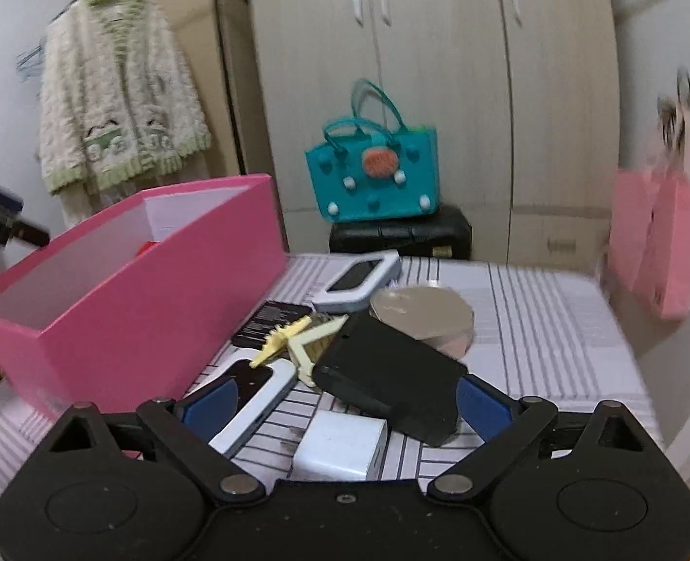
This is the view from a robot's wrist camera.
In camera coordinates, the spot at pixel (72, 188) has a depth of 79.7 centimeters.
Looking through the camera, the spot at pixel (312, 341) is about 25.1 centimeters away.
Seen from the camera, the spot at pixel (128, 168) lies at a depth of 89.1 centimeters.
